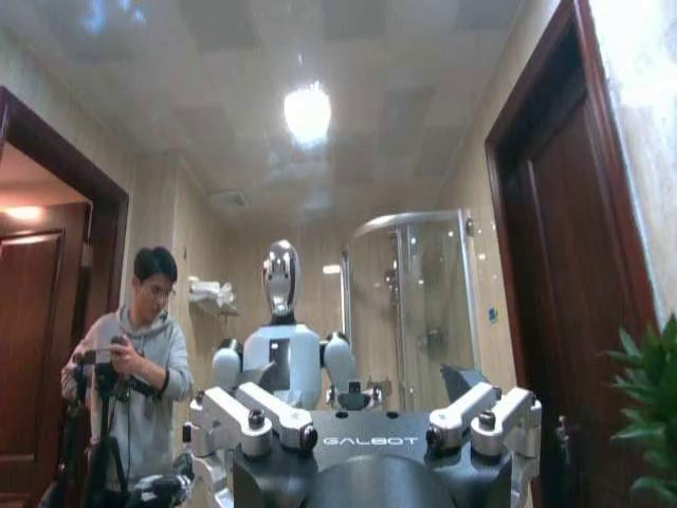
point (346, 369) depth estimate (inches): 45.8
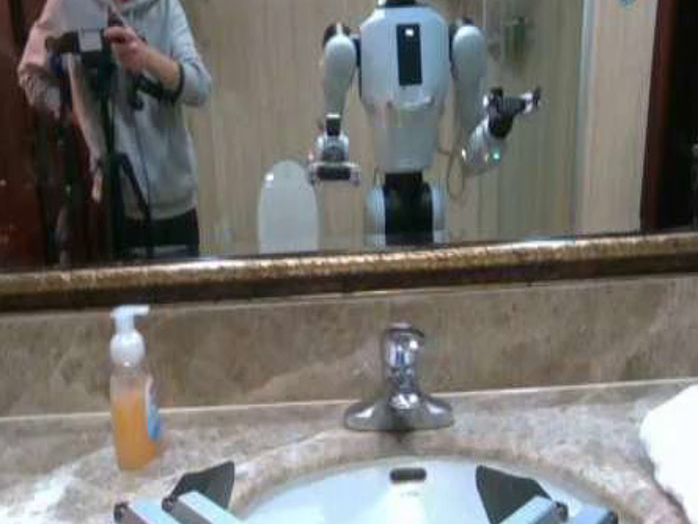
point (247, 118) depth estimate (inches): 107.5
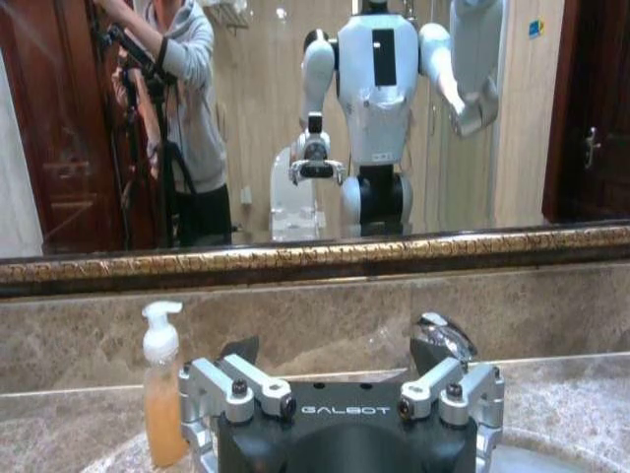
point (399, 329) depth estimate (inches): 18.6
